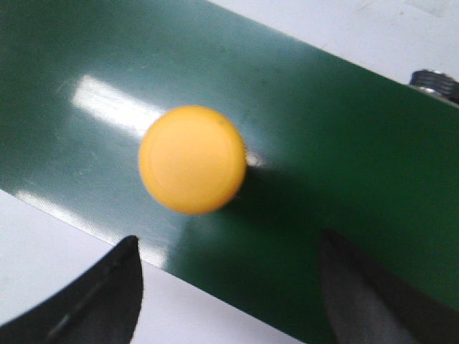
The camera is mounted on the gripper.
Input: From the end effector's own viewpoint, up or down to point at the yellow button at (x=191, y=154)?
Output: up
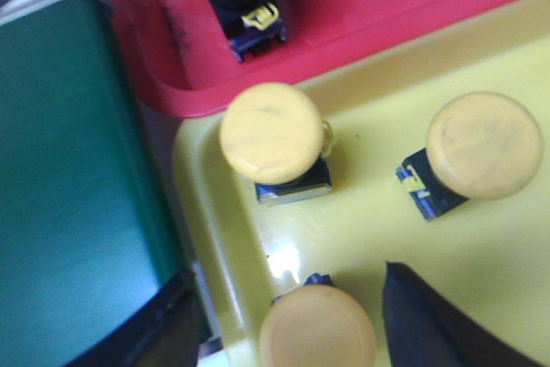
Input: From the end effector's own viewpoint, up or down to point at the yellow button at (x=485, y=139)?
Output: up
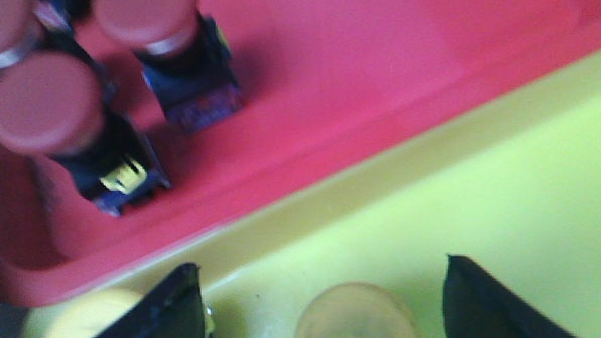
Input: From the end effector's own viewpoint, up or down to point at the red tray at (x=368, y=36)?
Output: up
